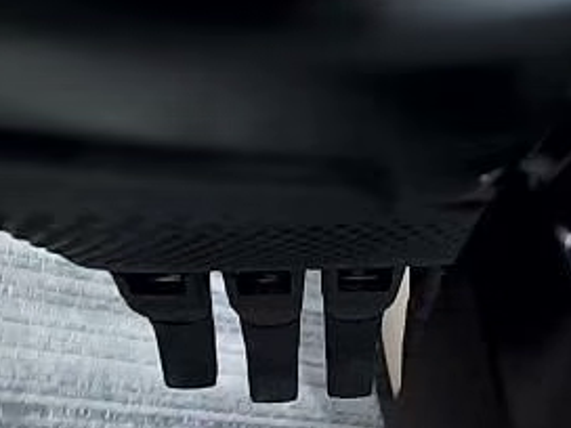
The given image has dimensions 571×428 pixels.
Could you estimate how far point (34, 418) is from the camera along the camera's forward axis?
0.558 metres

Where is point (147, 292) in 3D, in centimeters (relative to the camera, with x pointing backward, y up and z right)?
(-14.1, -1.7, -3.0)

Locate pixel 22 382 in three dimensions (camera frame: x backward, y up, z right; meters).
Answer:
(-0.575, -0.153, -0.236)

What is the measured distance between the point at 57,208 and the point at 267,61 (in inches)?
1.38

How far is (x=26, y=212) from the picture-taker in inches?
3.17

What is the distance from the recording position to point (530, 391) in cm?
5.9

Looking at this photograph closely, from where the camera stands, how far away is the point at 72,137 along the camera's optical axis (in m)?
0.067

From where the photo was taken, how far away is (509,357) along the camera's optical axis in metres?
0.062

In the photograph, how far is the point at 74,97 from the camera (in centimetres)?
6.3

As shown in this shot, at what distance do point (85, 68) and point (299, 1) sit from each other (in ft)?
0.067

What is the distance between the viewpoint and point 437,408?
75mm

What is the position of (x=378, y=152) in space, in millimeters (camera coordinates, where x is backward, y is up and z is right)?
(-64, 6, 9)

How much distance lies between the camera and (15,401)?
0.562 metres

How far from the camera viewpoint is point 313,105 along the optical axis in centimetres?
6.0

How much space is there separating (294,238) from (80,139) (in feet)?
0.103
